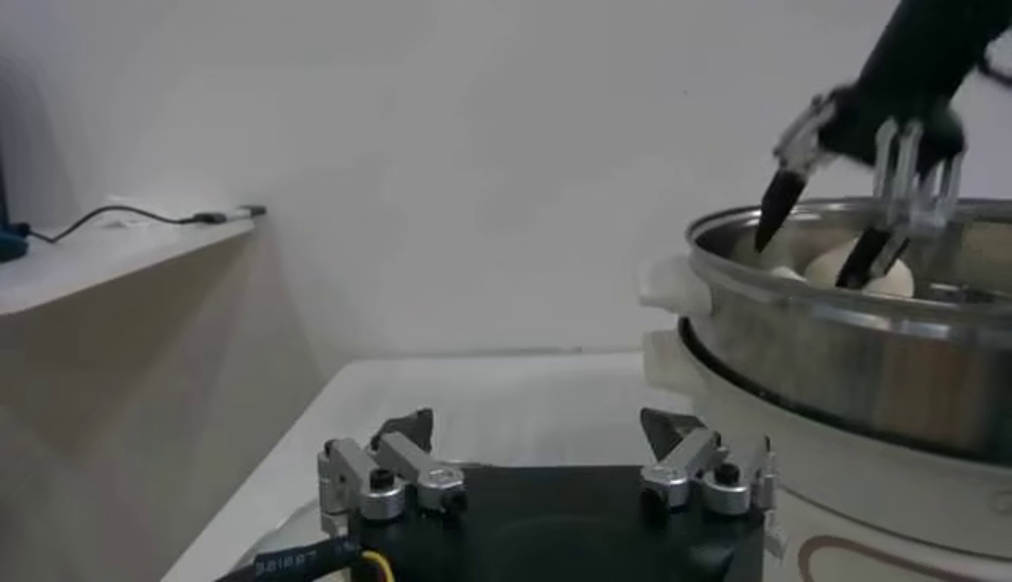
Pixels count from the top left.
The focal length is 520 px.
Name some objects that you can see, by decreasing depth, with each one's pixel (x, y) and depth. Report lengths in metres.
- white wall shelf: [89, 258]; 0.494 m
- white egg: [823, 271]; 0.407 m
- metal steamer pot: [932, 370]; 0.226 m

